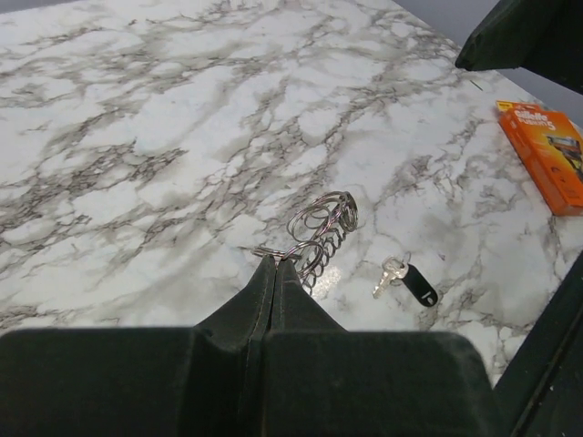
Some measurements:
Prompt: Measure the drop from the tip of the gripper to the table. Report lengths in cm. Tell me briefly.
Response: The tips are 17.0 cm up.

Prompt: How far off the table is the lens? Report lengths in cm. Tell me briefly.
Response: The camera is at 30.4 cm.

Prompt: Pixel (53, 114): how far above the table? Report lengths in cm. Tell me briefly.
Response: It's 0.0 cm up.

